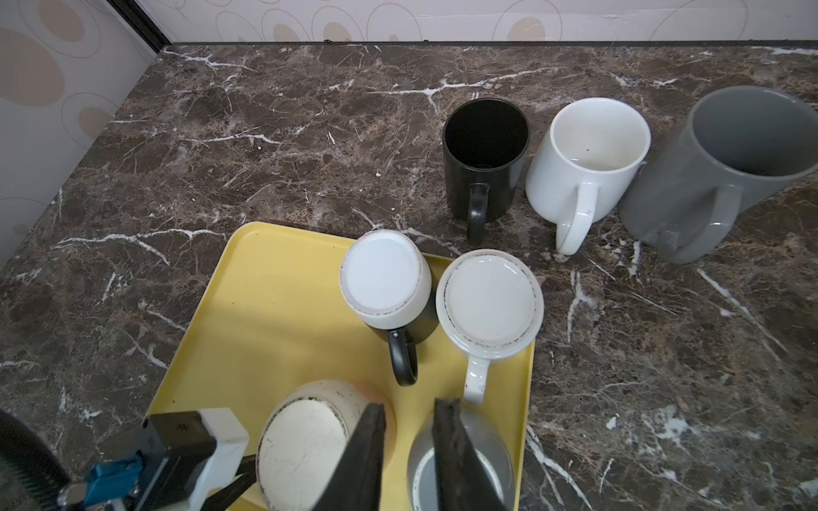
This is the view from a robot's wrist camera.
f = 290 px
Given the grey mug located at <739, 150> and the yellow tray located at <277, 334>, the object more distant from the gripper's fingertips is the grey mug.
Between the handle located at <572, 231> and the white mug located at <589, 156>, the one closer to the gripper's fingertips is the handle.
